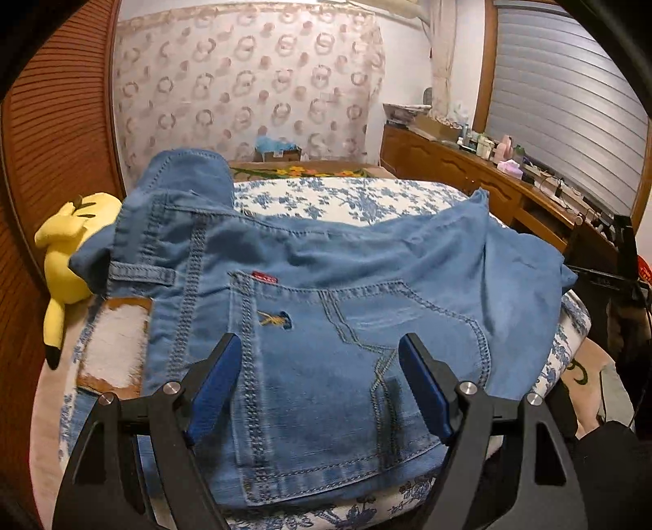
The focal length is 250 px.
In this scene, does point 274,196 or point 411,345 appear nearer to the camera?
point 411,345

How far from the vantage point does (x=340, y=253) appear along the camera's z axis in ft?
0.710

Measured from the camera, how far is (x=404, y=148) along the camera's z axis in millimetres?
1814

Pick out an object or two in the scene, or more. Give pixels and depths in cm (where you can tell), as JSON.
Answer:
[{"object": "floral-covered bed", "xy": [346, 200], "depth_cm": 37.2}, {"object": "yellow plush toy", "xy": [69, 253]}]

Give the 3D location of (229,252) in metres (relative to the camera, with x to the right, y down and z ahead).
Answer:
(-0.068, -0.016, 0.182)

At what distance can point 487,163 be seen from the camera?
1.220 m

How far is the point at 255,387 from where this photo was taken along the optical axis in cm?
11.7

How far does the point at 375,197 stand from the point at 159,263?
1.114 feet

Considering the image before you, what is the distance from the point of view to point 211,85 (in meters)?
1.357

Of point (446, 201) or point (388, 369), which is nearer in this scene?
point (388, 369)

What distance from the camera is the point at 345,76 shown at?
1.577m

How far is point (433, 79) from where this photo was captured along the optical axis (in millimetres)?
1523

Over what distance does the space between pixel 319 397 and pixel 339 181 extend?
39.2cm

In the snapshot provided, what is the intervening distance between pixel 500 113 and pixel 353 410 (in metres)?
2.128

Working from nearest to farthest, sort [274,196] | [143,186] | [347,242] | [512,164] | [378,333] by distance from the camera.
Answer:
1. [378,333]
2. [347,242]
3. [143,186]
4. [274,196]
5. [512,164]

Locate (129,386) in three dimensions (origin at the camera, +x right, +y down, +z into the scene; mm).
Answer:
(-113, 67, 106)

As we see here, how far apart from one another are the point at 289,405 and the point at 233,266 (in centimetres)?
10.7

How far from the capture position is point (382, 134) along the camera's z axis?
201.8cm
